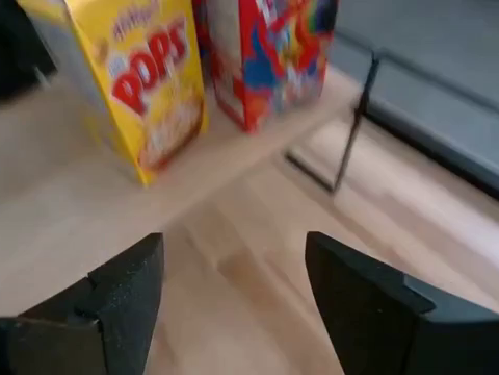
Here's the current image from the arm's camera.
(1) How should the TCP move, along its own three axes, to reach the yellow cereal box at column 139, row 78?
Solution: left by 0.046 m, then up by 0.047 m, then forward by 0.085 m
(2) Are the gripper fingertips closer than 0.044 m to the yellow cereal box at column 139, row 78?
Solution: no
